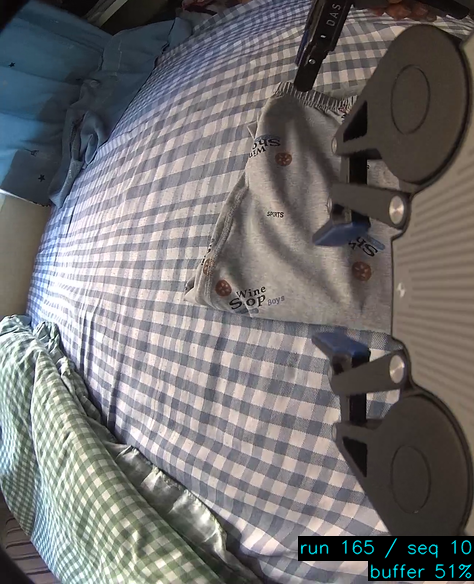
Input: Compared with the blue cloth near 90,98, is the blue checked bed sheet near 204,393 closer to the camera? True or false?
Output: True
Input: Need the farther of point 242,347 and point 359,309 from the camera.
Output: Point 242,347
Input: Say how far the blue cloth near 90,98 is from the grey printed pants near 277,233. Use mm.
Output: 1238 mm
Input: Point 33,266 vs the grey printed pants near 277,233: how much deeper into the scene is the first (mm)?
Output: 581 mm
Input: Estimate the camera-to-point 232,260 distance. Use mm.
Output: 263 mm
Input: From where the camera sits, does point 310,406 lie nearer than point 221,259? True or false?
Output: True
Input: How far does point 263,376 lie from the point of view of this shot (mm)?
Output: 256 mm
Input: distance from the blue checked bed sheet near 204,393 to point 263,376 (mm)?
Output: 80 mm
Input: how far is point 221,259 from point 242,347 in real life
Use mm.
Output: 92 mm
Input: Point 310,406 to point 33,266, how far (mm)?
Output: 1128 mm
